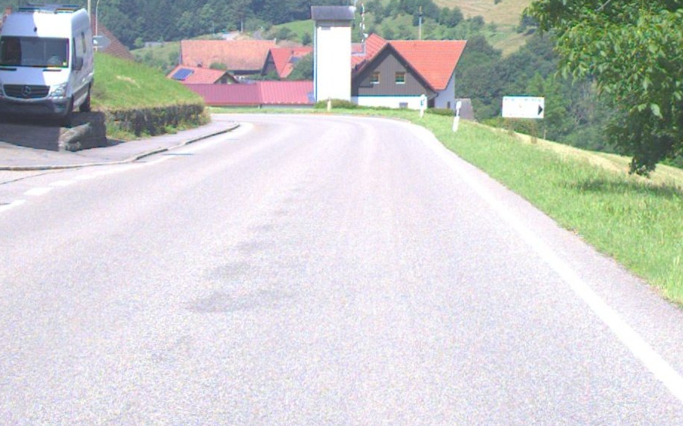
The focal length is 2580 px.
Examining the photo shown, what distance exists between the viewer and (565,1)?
1306 inches

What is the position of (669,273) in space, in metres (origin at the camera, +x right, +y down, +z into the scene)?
(2.55, 0.46, 19.95)

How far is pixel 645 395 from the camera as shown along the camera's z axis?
12618mm

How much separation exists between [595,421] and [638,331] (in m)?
4.23

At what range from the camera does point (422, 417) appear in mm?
11834

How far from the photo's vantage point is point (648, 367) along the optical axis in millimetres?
13862

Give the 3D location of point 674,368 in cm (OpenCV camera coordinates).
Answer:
(178, 83, 1379)

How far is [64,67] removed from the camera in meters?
61.0

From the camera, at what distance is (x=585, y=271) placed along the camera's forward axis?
20772 millimetres

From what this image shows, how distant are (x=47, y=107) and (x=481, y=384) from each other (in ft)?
158

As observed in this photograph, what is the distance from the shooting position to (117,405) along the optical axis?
12.2m

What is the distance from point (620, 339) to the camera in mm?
15271

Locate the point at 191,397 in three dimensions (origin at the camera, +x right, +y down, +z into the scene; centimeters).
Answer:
(-72, 88, 1248)

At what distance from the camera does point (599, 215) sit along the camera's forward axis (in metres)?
28.3
